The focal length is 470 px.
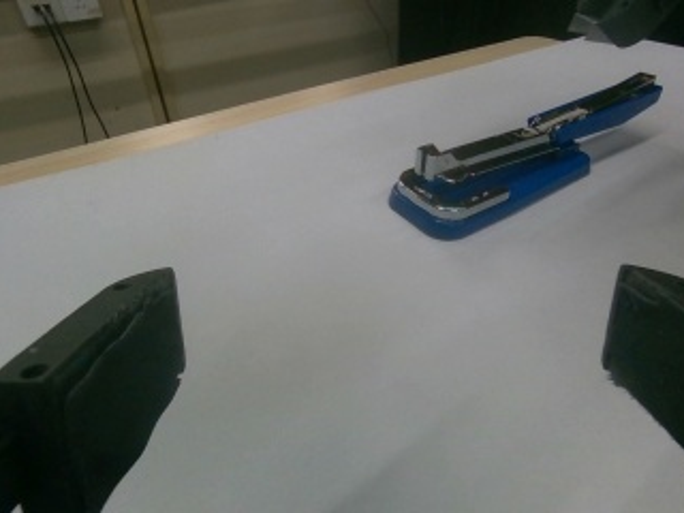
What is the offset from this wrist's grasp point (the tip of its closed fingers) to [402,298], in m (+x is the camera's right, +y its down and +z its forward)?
(0.018, 0.012, 0.105)

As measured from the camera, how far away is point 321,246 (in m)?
0.252

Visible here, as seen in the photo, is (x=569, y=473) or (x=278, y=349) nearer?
(x=569, y=473)

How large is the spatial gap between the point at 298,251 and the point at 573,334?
0.454ft

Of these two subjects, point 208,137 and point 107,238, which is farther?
point 208,137

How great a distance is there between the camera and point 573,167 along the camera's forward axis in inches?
11.43

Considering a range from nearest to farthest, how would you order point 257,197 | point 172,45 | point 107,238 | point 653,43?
point 107,238, point 257,197, point 653,43, point 172,45

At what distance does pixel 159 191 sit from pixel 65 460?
266 mm

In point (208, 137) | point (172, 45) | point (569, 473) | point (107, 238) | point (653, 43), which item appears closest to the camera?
point (569, 473)

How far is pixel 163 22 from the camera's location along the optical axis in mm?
1280

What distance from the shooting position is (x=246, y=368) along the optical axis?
0.191 m

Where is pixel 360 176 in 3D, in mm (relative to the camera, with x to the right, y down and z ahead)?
(12, -53, 310)

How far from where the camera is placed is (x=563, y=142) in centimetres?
28.8

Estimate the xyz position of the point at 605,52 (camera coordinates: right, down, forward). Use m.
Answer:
(0.285, -0.221, 0.495)

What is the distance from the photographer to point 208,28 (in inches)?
53.30

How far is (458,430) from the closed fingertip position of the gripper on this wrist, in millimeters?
81

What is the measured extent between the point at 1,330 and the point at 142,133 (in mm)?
267

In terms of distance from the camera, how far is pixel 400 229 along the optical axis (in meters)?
0.261

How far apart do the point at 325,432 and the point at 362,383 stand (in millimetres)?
25

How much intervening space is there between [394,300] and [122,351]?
6.12 inches

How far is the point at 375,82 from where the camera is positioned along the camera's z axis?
0.519m

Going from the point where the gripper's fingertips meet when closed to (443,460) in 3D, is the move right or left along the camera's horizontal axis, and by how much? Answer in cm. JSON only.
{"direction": "right", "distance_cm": 2.4}

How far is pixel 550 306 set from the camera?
210 millimetres

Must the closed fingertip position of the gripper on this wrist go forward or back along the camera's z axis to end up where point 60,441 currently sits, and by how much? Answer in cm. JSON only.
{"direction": "back", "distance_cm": 5.2}

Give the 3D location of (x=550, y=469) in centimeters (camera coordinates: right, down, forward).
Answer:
(6.9, 7.1, 15.2)

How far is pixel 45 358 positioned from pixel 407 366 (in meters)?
0.144

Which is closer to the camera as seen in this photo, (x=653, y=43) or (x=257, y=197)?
(x=257, y=197)
